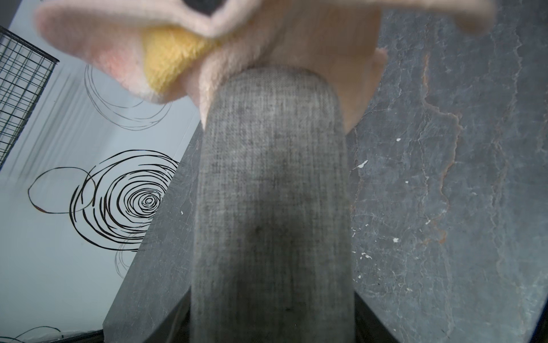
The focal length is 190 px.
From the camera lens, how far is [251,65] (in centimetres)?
7.9

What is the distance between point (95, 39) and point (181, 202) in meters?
0.512

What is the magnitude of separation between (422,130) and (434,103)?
0.127ft

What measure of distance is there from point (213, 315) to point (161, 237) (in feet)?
1.899

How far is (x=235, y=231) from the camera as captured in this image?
0.222ft

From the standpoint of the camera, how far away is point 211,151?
0.243 ft

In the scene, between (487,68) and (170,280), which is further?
(170,280)

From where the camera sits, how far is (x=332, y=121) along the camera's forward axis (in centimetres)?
7.5

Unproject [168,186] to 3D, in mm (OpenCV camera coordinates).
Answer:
(-329, 39, 608)

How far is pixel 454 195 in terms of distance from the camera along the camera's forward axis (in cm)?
21.8

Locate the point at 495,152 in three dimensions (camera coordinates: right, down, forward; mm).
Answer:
(244, -21, 209)

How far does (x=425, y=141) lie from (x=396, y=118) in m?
0.050

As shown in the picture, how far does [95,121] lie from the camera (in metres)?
0.485

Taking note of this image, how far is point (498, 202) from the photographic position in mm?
198

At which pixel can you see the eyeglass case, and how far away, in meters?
(273,193), 0.069 meters

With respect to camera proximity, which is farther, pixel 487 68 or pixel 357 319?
pixel 487 68

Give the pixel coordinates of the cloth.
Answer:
(267, 44)

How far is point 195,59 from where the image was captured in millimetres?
71

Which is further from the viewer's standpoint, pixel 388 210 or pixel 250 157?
pixel 388 210
